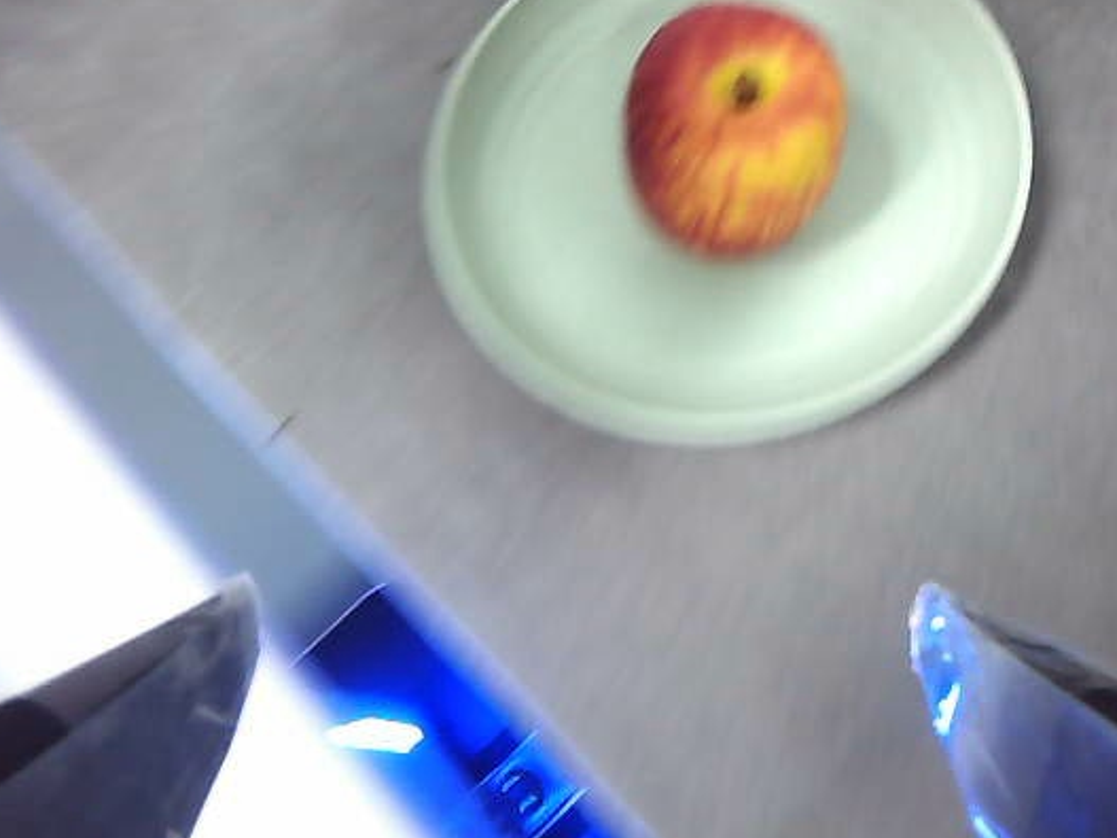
- Estimate the offset from the camera to the red apple in centimetres, expressed along x right, y down, z forward.
= (4.0, -8.6, 27.3)
